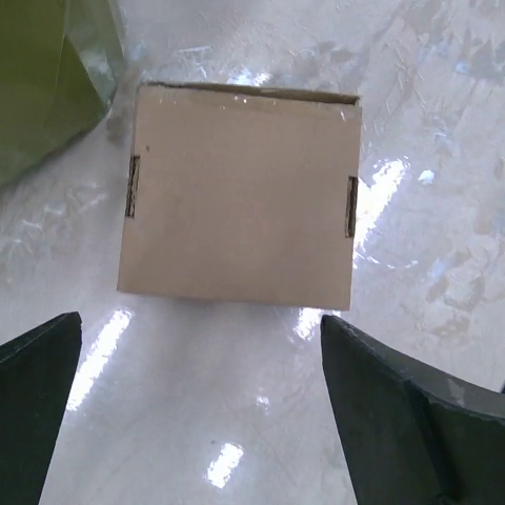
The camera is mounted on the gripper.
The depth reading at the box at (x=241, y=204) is 8 inches.
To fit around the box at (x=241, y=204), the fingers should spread 4 inches.
